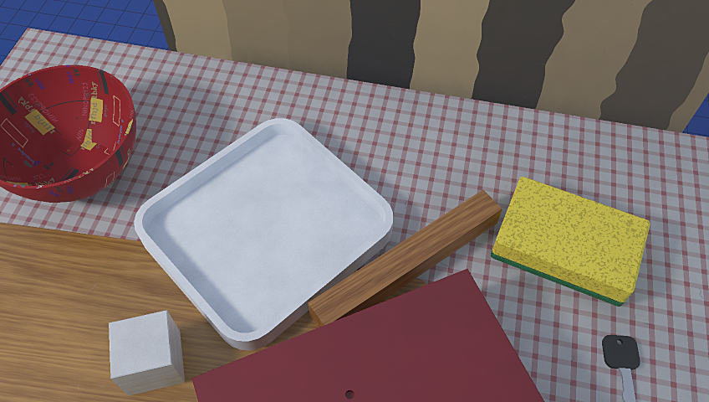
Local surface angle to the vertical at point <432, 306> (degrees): 90 degrees
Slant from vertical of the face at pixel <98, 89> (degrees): 19 degrees
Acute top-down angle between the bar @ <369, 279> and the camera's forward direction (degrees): 55 degrees
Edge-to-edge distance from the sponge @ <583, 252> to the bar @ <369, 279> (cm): 0.4 cm
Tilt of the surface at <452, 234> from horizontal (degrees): 1 degree
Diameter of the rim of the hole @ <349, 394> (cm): 0.5 cm
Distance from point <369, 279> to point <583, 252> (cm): 14.9 cm
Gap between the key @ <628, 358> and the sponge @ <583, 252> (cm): 2.2 cm
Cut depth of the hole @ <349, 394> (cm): 0.3 cm
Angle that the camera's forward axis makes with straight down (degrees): 33 degrees
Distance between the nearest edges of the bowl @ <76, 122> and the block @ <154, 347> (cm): 10.1 cm
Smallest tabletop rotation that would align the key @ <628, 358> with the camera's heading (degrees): 4 degrees
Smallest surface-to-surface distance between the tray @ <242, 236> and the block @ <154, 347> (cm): 1.8 cm
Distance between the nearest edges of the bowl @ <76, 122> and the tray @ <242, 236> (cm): 2.8 cm
